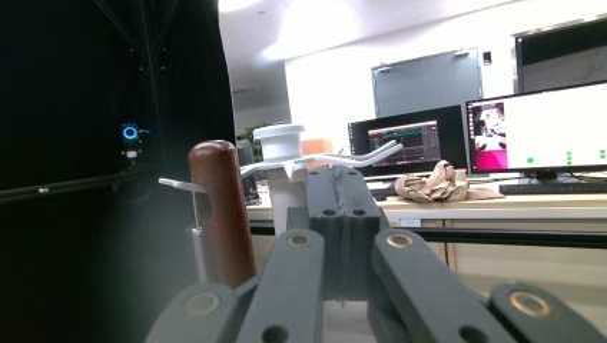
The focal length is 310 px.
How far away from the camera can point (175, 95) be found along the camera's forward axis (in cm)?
146.9

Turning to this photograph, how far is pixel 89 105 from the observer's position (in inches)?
51.52

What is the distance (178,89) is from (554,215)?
1603 mm

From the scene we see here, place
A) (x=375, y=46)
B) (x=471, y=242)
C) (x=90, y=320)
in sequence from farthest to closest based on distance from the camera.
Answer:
1. (x=375, y=46)
2. (x=90, y=320)
3. (x=471, y=242)

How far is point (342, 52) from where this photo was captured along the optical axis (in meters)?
4.81

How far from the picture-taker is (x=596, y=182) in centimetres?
122.8

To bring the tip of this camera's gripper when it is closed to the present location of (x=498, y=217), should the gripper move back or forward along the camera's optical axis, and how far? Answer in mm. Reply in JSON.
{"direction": "forward", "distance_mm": 1047}

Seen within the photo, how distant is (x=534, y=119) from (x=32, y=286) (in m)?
2.09

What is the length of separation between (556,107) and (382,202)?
2.681ft

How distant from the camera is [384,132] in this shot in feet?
5.64

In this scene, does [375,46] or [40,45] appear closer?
[40,45]

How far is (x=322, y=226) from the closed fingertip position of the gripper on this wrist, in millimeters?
29

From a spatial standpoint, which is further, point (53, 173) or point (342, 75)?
point (342, 75)

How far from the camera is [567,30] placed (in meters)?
3.65

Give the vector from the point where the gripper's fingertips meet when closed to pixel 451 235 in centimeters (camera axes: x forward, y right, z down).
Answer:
(82.3, 44.3, 18.3)

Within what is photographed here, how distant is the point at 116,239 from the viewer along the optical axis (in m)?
1.39

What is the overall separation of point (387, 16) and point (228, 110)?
141.75 inches

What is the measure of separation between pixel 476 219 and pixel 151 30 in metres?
1.63

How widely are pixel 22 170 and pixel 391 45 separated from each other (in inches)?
177.45

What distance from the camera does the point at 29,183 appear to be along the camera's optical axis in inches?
43.89

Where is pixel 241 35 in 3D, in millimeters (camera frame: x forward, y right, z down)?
(4253, -838, -1886)

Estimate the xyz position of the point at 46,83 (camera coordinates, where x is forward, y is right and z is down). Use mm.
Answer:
(1175, -975, -338)

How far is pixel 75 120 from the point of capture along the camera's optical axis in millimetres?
1261

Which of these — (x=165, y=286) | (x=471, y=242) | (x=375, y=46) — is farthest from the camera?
(x=375, y=46)

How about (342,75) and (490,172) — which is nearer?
(490,172)

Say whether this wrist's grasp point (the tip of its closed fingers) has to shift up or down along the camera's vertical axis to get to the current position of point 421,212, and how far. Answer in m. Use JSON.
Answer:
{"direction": "down", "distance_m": 0.156}

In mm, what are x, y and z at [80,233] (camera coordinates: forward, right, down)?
(1257, -903, 252)
